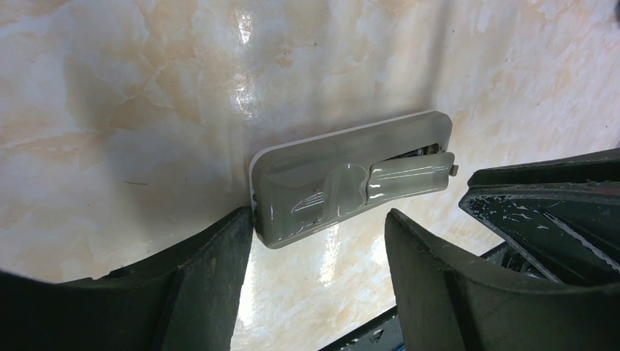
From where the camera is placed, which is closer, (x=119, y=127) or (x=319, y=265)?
(x=119, y=127)

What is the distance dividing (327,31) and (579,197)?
0.13 m

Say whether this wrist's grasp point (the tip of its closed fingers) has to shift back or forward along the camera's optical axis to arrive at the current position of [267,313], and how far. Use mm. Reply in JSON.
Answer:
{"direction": "forward", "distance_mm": 43}

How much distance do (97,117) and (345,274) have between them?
0.18 metres

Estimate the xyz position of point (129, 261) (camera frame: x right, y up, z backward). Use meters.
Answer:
(-0.076, -0.035, -0.128)

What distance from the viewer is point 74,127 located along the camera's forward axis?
3.89 inches

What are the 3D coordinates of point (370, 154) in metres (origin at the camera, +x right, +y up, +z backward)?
(0.027, 0.010, -0.155)

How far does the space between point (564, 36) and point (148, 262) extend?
354mm

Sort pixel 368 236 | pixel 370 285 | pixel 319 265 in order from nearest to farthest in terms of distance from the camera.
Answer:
pixel 319 265 < pixel 368 236 < pixel 370 285

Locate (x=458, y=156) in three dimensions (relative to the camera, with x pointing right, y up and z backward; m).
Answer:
(0.113, 0.015, -0.250)

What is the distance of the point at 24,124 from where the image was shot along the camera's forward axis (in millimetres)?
92

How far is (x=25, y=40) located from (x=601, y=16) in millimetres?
425

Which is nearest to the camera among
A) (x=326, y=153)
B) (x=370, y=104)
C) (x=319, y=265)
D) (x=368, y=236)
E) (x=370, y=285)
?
(x=326, y=153)

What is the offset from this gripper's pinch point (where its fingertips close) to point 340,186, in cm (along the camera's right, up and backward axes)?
(1.2, 1.4, -0.1)

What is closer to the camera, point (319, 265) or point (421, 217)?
point (319, 265)

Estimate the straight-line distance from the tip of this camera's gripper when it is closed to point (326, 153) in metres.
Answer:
0.03

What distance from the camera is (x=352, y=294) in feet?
0.79

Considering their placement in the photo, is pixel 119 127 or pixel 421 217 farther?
pixel 421 217

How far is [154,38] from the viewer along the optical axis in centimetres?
10.2

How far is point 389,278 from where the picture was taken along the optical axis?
0.875ft

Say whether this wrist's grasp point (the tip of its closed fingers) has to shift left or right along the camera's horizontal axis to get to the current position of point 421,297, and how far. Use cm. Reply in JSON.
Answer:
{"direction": "right", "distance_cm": 3.2}

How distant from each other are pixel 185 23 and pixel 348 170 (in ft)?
0.29

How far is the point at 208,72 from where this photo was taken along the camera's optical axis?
0.12 m

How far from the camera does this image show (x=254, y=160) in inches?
5.43

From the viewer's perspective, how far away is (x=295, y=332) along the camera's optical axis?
218mm

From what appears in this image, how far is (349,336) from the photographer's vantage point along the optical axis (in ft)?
0.88

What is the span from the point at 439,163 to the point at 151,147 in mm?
144
